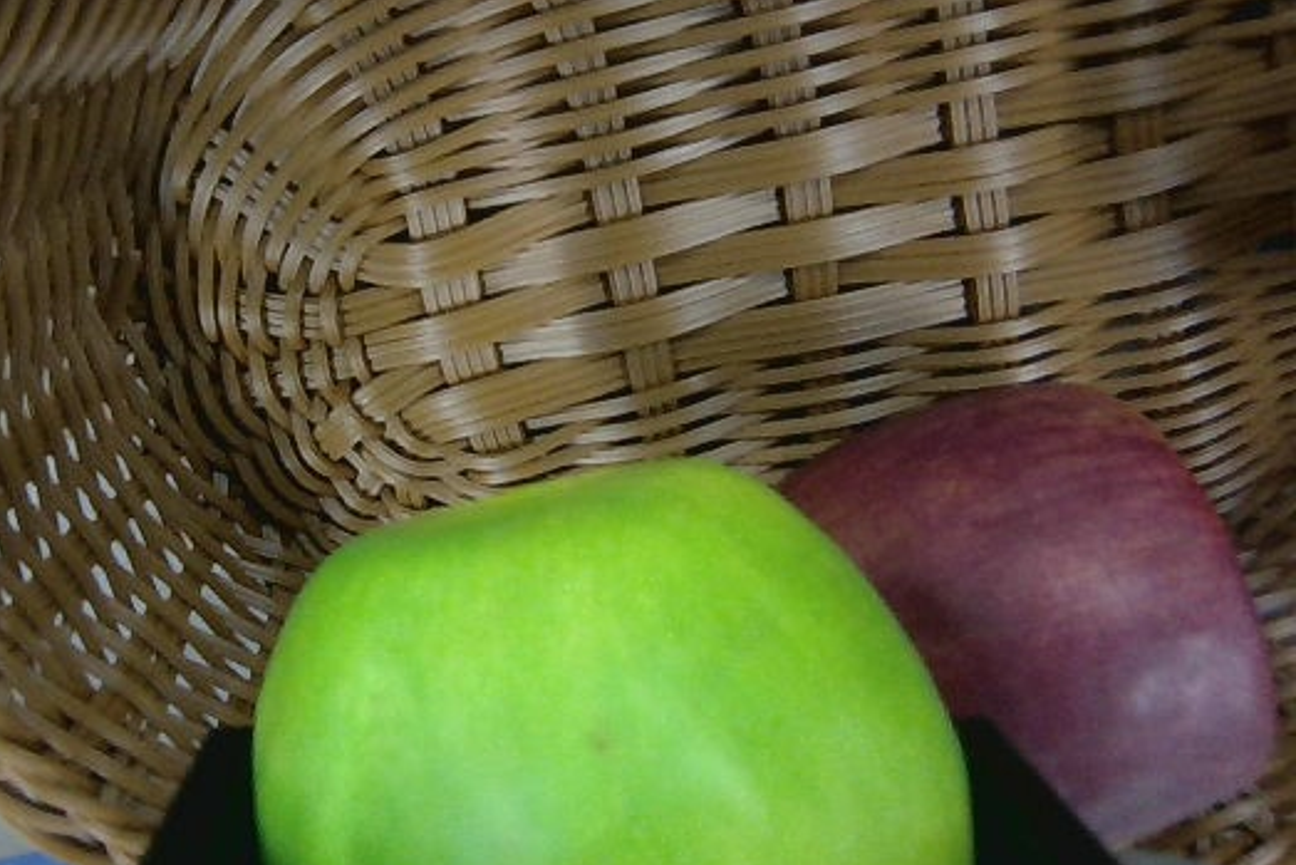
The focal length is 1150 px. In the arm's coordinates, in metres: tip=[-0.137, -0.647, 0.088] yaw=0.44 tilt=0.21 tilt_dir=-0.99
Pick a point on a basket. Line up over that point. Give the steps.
Basket: pixel (286, 152)
Going straight down, the gripper lands at: (556, 516)
Error right in the image ≈ -0.047 m
Error up in the image ≈ 0.074 m
Image right, in the arm's axes = (cos(yaw), sin(yaw)) = (cos(0.44), sin(0.44)) = (0.905, 0.426)
Image up, in the arm's axes = (-sin(yaw), cos(yaw)) = (-0.426, 0.905)
Move = error right × image right + error up × image up = -0.047 × (0.905, 0.426) + 0.074 × (-0.426, 0.905) = (-0.074, 0.047) m
New position = tip + move = (-0.137, -0.647) + (-0.074, 0.047) = (-0.211, -0.600) m
Distance to move = √((-0.074)² + 0.047²) = 0.088 m
Already lined up (within 0.02 m)? 0.088 ≥ 0.02, so no
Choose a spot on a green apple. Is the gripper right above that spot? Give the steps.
Green apple: pixel (610, 700)
Going straight down, the gripper lands at: (556, 516)
Error right in the image ≈ -0.002 m
Error up in the image ≈ 0.032 m (as if seen from straight overhead; perspective puts the point's pixel below the landing spot)
Image right, in the arm's axes = (cos(yaw), sin(yaw)) = (cos(0.44), sin(0.44)) = (0.905, 0.426)
Image up, in the arm's axes = (-sin(yaw), cos(yaw)) = (-0.426, 0.905)
Move = error right × image right + error up × image up = -0.002 × (0.905, 0.426) + 0.032 × (-0.426, 0.905) = (-0.015, 0.028) m
New position = tip + move = (-0.137, -0.647) + (-0.015, 0.028) = (-0.152, -0.619) m
Distance to move = √((-0.015)² + 0.028²) = 0.032 m
Lined up (within 0.02 m)? 0.032 ≥ 0.02, so no
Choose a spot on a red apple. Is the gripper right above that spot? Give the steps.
Red apple: pixel (1034, 531)
Going straight down, the gripper lands at: (556, 516)
Error right in the image ≈ 0.067 m
Error up in the image ≈ 0.024 m
Image right, in the arm's axes = (cos(yaw), sin(yaw)) = (cos(0.44), sin(0.44)) = (0.905, 0.426)
Image up, in the arm's axes = (-sin(yaw), cos(yaw)) = (-0.426, 0.905)
Move = error right × image right + error up × image up = 0.067 × (0.905, 0.426) + 0.024 × (-0.426, 0.905) = (0.050, 0.050) m
New position = tip + move = (-0.137, -0.647) + (0.050, 0.050) = (-0.087, -0.597) m
Distance to move = √(0.050² + 0.050²) = 0.071 m
Lined up (within 0.02 m)? 0.071 ≥ 0.02, so no
